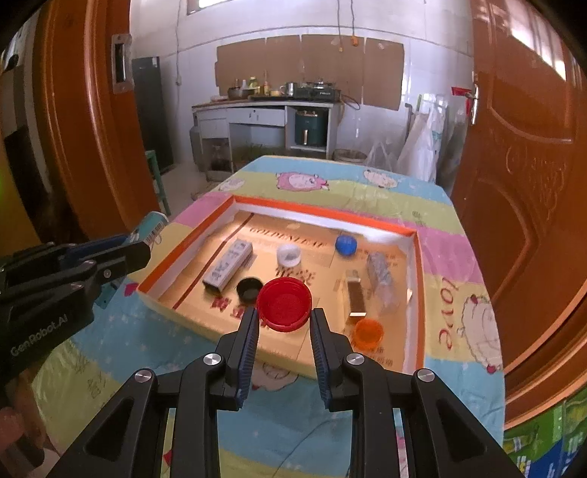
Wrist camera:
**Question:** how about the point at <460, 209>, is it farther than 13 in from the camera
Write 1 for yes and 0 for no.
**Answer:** 1

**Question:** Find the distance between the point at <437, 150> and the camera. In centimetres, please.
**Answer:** 116.5 cm.

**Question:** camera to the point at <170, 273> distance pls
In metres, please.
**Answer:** 0.263 m.

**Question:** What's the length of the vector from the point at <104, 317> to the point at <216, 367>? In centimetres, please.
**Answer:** 25.6 cm.

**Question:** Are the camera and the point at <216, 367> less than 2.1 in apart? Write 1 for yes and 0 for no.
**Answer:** 0

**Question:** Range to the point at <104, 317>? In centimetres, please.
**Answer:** 20.8 cm.

